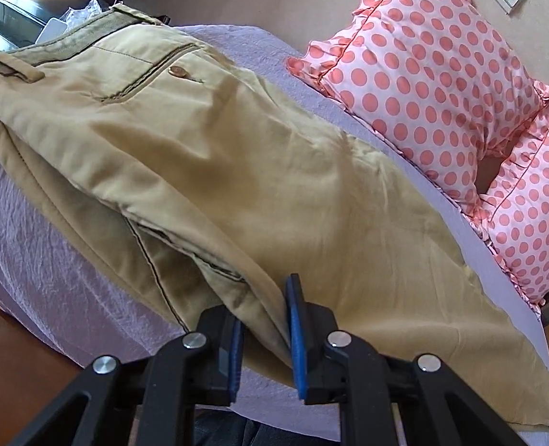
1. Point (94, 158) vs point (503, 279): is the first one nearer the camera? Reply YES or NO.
YES
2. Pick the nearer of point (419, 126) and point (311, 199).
point (311, 199)
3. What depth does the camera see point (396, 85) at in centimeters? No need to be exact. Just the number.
41
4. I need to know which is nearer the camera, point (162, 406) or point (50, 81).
point (162, 406)
